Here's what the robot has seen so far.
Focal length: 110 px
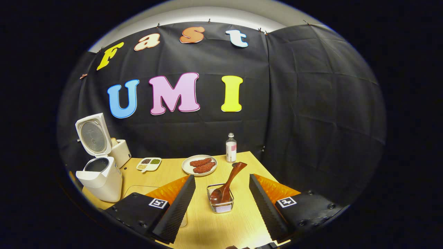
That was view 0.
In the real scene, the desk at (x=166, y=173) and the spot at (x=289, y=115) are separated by 94 cm, point to point.
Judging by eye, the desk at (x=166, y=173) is 50 cm from the camera.
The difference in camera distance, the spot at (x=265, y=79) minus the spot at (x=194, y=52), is 22 cm.
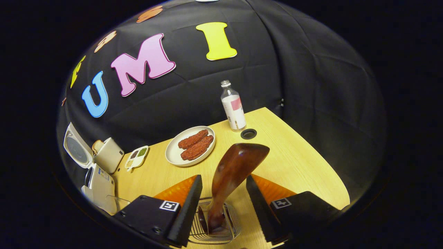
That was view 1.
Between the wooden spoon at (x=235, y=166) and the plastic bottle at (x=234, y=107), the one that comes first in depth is the wooden spoon.
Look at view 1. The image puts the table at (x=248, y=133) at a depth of 36 cm.
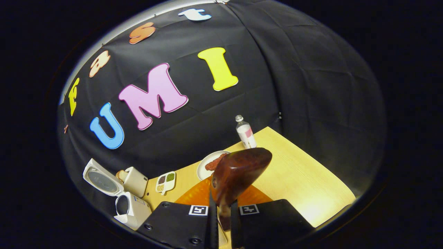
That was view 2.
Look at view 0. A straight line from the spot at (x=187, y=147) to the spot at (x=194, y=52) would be 81 cm long.
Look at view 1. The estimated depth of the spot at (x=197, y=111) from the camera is 57 cm.
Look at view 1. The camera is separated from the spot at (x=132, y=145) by 56 cm.
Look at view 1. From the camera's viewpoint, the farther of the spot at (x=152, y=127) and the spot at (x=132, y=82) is the spot at (x=152, y=127).
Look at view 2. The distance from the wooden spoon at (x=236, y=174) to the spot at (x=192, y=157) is 69 cm.
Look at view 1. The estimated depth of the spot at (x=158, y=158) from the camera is 39 cm.
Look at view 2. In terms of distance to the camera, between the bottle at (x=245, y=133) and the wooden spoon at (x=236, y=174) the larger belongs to the bottle.
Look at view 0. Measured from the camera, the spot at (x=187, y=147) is 78 cm away.
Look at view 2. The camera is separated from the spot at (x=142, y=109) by 49 cm.
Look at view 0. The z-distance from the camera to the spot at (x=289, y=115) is 72 cm.
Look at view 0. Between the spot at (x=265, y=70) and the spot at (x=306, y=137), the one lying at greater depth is the spot at (x=265, y=70).
